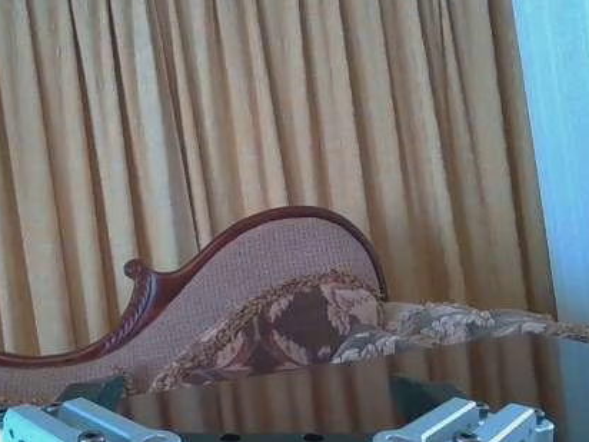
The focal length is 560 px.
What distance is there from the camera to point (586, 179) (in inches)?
78.42

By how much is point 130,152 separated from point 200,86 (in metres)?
0.416

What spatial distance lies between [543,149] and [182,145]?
138.6 cm

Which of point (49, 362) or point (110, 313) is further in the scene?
point (110, 313)

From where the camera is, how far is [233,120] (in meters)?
2.429

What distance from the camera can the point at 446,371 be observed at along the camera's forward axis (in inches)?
23.22

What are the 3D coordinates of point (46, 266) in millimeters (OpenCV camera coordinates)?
(-997, 182, 2151)

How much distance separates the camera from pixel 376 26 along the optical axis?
2.597 metres

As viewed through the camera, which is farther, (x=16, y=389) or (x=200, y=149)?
(x=200, y=149)

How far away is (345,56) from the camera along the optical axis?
2.549 metres

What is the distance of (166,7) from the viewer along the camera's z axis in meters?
2.372

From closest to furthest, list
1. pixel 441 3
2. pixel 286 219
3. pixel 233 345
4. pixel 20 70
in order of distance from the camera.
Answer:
pixel 233 345 → pixel 286 219 → pixel 20 70 → pixel 441 3

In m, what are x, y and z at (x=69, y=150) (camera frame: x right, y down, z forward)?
(-0.917, -0.288, 2.214)

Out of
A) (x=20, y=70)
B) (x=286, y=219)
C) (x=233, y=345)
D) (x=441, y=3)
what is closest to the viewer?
(x=233, y=345)

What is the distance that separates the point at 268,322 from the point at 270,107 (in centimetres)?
119.2

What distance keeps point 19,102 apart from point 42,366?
3.760ft

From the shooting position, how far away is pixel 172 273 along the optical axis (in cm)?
179.2

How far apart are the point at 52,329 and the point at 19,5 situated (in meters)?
1.332

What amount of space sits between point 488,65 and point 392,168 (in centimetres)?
66.1

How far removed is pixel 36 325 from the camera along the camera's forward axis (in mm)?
2146

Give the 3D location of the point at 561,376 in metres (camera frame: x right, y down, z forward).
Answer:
(0.240, 0.142, 0.527)

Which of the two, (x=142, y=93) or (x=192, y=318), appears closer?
(x=192, y=318)

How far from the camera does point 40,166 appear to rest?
2182 mm
